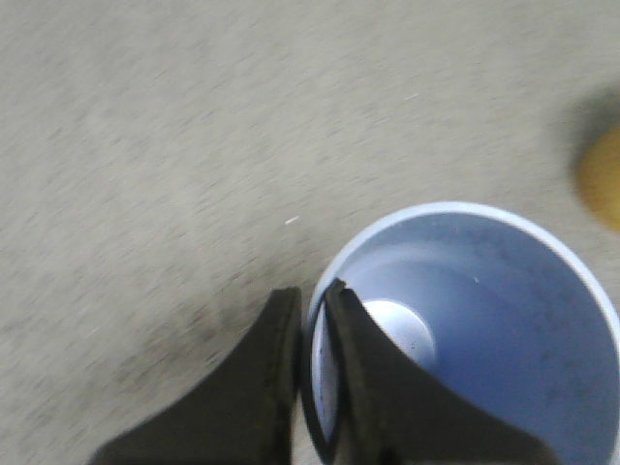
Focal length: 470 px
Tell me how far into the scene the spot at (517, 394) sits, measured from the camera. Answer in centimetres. 14.3
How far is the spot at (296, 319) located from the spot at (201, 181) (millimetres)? 235
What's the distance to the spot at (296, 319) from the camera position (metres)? 0.109
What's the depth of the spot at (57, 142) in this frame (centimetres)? 32.7
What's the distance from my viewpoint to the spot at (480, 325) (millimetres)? 161
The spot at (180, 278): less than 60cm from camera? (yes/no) Yes.
